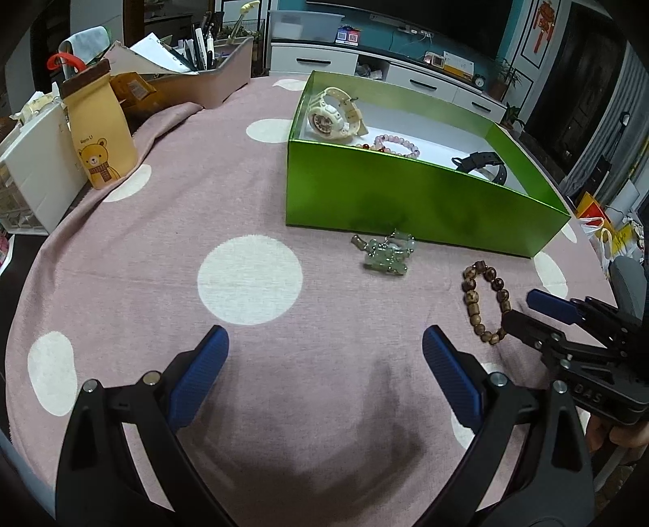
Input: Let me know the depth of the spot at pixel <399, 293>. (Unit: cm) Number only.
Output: 16.8
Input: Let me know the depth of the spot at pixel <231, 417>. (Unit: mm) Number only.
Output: 108
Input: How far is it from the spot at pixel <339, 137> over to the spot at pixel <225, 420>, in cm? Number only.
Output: 27.6
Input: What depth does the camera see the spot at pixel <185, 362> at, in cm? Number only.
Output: 7.8
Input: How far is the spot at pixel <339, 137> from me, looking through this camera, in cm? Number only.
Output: 25.5
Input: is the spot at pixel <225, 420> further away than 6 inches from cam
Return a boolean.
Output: False
